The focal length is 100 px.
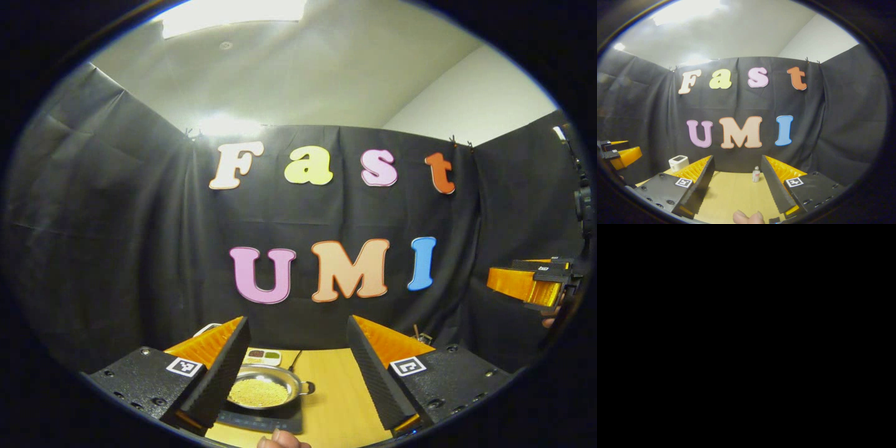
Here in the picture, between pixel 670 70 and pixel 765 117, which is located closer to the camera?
pixel 765 117

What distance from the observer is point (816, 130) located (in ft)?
2.62

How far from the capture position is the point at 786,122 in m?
0.83

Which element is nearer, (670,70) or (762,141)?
(762,141)

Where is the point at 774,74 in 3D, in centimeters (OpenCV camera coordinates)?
(28.1, -41.9, 88.7)

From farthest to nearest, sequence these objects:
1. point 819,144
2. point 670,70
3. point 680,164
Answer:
point 670,70 > point 819,144 > point 680,164

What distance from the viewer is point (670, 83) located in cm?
93.5

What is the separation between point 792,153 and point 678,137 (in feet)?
3.76

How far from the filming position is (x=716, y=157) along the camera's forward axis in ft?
2.72

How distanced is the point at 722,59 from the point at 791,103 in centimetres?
89.7

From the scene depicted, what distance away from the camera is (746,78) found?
2.931ft

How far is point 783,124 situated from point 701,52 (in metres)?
1.88

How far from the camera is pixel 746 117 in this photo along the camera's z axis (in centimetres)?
84.2

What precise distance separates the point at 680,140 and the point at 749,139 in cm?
70.5

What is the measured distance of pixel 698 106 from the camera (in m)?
0.86

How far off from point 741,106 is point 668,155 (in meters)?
0.99

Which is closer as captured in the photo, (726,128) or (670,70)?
(726,128)

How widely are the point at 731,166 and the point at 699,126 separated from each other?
539mm

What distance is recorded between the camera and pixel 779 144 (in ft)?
2.67

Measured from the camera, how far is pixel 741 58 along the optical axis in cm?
94.5

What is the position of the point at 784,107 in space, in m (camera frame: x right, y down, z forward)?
(0.339, -0.043, 0.839)

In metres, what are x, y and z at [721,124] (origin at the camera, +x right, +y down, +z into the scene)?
(-0.221, 0.119, 0.843)

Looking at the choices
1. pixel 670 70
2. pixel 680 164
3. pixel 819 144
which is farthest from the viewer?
pixel 670 70
